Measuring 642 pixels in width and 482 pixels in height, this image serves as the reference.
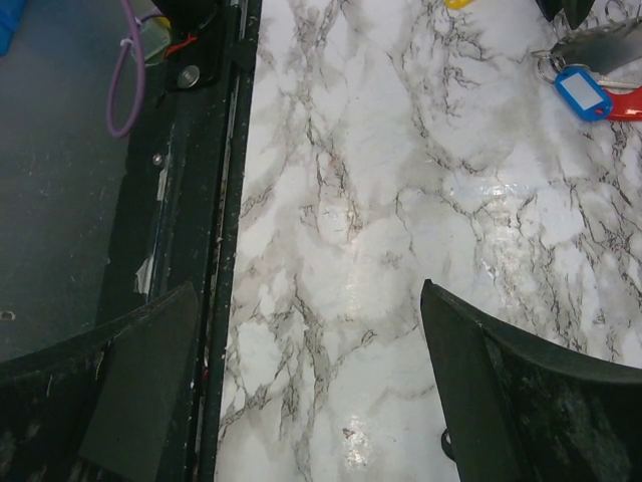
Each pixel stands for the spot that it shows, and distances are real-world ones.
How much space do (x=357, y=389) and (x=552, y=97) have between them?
0.265 m

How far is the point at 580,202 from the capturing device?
272 mm

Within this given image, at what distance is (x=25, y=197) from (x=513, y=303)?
55.6cm

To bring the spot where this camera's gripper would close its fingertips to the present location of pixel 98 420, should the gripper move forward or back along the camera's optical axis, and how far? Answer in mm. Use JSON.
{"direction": "back", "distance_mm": 64}

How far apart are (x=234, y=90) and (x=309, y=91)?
9.6 cm

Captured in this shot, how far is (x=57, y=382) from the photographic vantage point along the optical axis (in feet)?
0.236

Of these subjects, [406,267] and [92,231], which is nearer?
[406,267]

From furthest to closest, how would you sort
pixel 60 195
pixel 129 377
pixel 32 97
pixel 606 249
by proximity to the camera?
1. pixel 32 97
2. pixel 60 195
3. pixel 606 249
4. pixel 129 377

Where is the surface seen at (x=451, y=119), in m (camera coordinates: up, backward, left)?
(0.101, -0.322, -0.105)

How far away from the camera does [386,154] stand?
1.096 ft

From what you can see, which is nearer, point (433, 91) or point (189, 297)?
point (189, 297)

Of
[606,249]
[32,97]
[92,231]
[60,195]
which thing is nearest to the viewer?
[606,249]

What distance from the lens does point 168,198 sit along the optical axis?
0.405m

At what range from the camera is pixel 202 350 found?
0.345 m

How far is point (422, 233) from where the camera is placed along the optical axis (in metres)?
0.304

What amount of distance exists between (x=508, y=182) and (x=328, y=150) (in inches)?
5.99

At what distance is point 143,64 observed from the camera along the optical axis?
0.474 metres

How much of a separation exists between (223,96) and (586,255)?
0.367m

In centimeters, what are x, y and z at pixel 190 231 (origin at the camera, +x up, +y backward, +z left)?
(1.1, -38.5, 13.1)

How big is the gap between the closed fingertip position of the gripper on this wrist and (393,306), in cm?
16.0

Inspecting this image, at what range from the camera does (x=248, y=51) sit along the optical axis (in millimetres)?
434

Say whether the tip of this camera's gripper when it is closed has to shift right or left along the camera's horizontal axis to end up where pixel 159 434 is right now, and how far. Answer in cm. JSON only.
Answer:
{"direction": "left", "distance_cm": 4.3}

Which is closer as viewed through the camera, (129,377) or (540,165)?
(129,377)

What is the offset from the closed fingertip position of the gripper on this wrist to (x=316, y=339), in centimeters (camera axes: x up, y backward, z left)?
(-5.6, -15.9, 0.0)

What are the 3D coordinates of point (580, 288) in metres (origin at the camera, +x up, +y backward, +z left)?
(-0.030, -0.257, -0.169)

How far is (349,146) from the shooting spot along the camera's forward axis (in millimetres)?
348

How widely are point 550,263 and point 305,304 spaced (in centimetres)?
18.1
